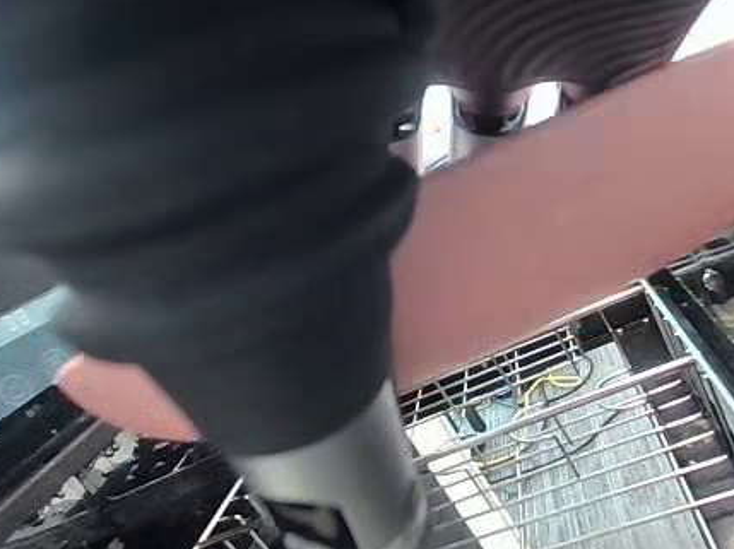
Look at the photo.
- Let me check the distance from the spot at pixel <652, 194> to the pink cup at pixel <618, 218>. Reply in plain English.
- 6 mm or so.
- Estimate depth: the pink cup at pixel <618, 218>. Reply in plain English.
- I'd estimate 81 mm.
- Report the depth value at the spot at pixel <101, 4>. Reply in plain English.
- It's roughly 45 mm from the lens.
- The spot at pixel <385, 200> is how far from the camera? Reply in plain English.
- It's 63 mm away.
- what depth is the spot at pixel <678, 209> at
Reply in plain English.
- 80 mm from the camera.
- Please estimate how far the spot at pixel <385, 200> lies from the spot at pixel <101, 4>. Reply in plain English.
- Around 34 mm, point to point.
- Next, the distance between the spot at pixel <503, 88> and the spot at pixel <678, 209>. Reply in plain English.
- Around 34 mm, point to point.
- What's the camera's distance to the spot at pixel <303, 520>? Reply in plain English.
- Somewhere near 79 mm.
